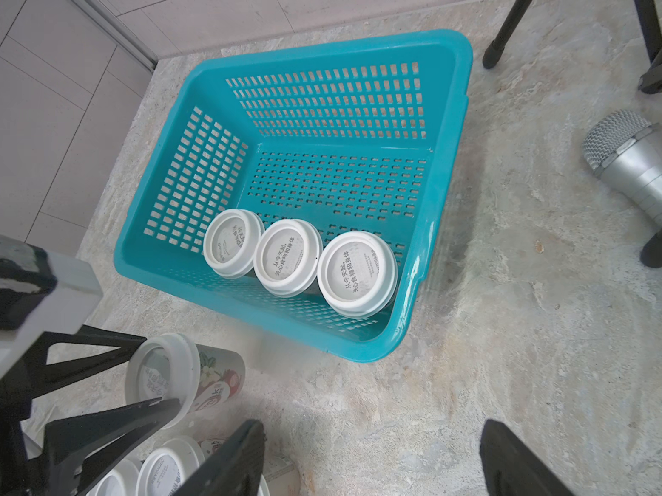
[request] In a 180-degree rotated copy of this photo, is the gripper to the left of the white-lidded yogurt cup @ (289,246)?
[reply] yes
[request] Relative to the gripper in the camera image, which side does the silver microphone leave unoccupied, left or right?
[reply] left
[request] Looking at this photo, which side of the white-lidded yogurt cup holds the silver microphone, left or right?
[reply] right
